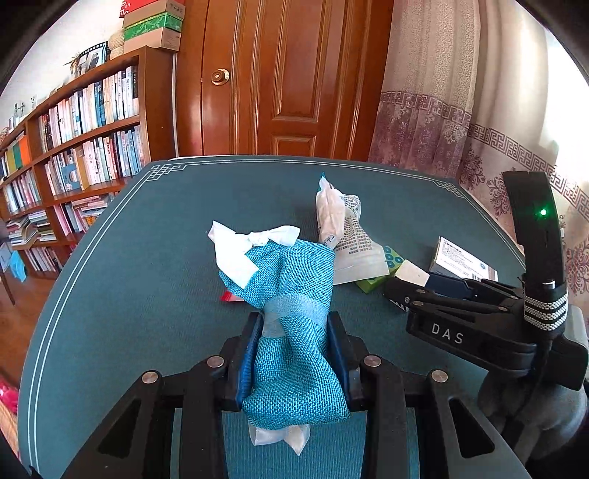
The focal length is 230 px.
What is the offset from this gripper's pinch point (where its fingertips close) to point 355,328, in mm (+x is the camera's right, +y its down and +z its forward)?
(49, 23, 47)

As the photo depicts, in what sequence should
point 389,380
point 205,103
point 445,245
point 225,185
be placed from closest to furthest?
point 389,380, point 445,245, point 225,185, point 205,103

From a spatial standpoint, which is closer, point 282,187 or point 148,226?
point 148,226

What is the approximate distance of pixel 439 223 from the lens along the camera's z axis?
0.315m

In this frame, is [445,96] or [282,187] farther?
[445,96]

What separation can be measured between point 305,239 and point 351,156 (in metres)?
0.833

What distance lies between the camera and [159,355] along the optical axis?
0.463 feet

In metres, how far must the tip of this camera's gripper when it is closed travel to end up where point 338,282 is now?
0.089

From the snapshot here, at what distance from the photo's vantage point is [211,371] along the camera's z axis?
6.9cm

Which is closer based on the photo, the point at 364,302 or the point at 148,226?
the point at 364,302

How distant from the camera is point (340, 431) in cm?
11.7

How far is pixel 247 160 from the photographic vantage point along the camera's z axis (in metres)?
0.410

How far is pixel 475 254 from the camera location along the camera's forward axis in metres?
0.270

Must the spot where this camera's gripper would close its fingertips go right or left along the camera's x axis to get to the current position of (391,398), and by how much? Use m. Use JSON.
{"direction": "right", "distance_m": 0.029}

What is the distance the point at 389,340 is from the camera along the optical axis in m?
0.170

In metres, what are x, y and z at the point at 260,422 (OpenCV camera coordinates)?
(-0.013, 0.059, 0.066)

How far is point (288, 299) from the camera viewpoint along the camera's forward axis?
0.344ft

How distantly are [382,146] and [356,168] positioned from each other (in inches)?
14.93

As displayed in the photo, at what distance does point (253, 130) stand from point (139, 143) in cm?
46.1

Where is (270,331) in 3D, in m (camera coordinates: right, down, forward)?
(-0.011, 0.033, 0.098)

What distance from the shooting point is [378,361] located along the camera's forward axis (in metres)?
0.075

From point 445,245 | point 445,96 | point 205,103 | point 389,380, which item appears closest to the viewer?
point 389,380

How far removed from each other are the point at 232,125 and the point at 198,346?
88.5 centimetres

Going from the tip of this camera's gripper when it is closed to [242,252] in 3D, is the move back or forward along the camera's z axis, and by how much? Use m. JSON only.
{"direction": "back", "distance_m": 0.018}

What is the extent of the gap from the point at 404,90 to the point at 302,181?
50.9 centimetres

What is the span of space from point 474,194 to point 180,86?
1.094 metres

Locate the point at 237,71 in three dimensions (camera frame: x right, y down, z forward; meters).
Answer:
(-0.222, -0.714, 0.625)
